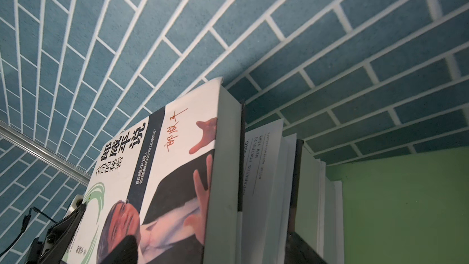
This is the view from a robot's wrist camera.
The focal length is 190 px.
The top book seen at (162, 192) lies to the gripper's left.
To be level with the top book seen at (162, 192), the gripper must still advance 0.054 meters.
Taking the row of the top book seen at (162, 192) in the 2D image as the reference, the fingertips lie below it.
